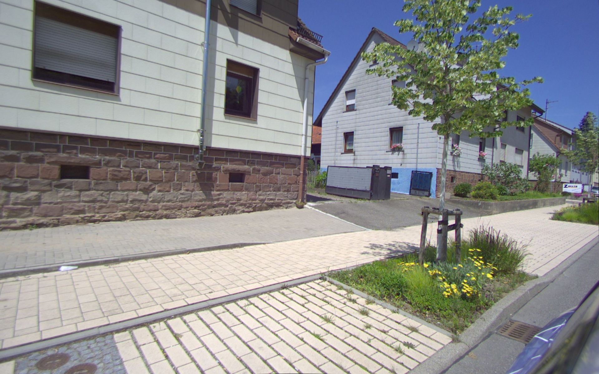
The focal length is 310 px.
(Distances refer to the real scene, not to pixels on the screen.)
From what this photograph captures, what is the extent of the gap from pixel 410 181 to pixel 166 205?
13989 mm

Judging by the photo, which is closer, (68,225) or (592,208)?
(68,225)

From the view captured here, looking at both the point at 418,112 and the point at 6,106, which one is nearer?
the point at 418,112

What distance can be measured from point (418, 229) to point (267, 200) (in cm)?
452

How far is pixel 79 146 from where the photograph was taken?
6.39m

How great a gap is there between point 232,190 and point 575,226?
12.2 metres

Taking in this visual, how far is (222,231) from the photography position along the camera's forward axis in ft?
21.6

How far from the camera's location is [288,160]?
387 inches

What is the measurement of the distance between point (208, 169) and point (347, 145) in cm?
1489

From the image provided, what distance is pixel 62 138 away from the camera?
6.16 m

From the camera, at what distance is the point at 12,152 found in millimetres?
5715

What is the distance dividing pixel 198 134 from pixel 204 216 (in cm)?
204

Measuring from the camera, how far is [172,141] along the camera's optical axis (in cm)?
750

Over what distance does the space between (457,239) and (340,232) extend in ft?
9.52

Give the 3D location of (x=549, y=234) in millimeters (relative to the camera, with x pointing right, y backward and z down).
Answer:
(7488, -9145, 1458)

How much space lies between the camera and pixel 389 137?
61.2 ft

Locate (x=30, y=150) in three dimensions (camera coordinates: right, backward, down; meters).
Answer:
(-5.04, -5.89, -0.61)

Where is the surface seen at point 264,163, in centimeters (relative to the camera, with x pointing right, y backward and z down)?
(-93, -928, -56)

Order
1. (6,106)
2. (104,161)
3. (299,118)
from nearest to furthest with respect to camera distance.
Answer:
(6,106) < (104,161) < (299,118)

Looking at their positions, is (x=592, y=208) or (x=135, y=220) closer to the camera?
(x=135, y=220)

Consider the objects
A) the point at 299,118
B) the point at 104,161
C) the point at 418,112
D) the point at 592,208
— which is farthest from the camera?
the point at 592,208

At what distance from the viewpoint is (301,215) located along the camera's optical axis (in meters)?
8.96

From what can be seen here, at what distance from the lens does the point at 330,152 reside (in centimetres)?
2251
